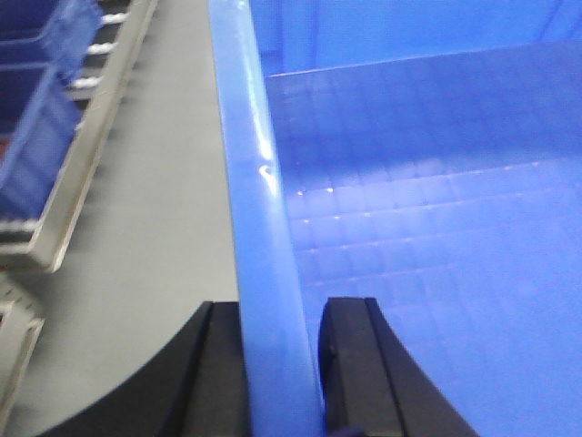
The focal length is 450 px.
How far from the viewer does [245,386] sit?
0.278 feet

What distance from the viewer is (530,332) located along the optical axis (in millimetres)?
255

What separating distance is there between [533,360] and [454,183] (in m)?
0.117

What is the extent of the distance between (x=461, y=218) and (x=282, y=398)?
0.767 ft

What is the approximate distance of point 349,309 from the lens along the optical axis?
0.334ft

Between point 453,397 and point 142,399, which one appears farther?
point 453,397

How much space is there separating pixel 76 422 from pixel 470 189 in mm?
286

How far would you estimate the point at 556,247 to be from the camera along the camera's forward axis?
0.970 feet

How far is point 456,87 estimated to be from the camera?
42.9 cm

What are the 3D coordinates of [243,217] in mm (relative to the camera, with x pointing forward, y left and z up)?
(95, 8, -4)

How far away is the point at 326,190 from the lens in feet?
1.058

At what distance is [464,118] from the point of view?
1.248 ft

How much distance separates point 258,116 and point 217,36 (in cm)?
6.5

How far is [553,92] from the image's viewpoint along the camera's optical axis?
0.456 metres

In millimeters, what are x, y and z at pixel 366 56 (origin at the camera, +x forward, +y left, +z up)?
(444, -84, 140)

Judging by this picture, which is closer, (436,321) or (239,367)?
(239,367)

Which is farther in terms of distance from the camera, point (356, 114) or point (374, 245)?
point (356, 114)
